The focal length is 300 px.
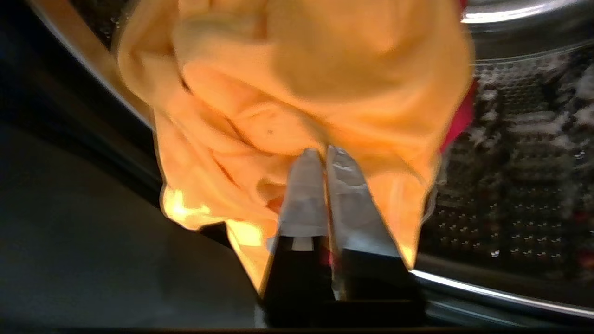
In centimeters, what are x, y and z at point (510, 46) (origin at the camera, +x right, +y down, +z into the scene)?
(31.2, -17.7, 43.0)

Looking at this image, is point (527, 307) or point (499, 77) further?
point (499, 77)

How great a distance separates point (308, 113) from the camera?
140mm

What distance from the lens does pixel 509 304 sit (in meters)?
0.201

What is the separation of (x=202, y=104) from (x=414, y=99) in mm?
102

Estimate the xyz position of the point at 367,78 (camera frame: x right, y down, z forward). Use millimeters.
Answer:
(35, -44, 147)

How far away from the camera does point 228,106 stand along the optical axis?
14.5 cm

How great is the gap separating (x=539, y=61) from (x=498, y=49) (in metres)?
0.056

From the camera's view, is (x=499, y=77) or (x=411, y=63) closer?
(x=411, y=63)

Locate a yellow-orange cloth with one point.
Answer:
[278, 93]

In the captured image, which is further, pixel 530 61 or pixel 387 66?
pixel 530 61

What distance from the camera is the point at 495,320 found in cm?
20.7

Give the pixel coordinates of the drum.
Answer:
(524,153)

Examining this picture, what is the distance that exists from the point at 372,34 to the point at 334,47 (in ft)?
0.063

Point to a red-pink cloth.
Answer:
[456,122]

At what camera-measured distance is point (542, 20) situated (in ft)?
1.363

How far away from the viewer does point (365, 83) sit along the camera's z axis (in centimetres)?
14.5

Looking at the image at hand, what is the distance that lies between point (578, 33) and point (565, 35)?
0.041 feet

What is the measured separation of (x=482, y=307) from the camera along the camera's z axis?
0.208 meters

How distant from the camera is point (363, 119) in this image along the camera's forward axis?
14.1 centimetres
